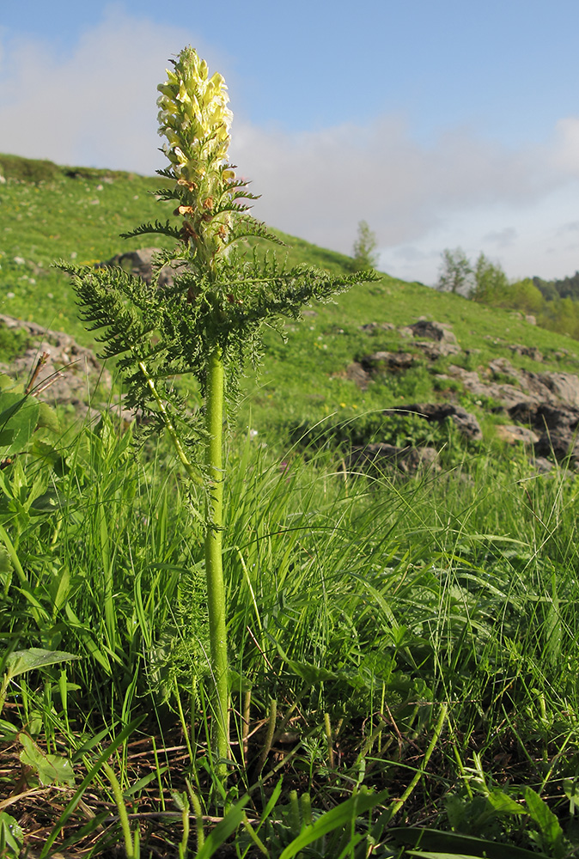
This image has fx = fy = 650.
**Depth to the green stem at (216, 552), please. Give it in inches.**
17.2 in

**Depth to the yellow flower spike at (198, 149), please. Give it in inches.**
16.0 in

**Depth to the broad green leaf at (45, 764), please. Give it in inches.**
16.3 in

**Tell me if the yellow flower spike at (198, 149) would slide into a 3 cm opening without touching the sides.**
no

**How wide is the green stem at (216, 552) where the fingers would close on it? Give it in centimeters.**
0.9 cm

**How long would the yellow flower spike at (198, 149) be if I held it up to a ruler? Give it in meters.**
0.137 m

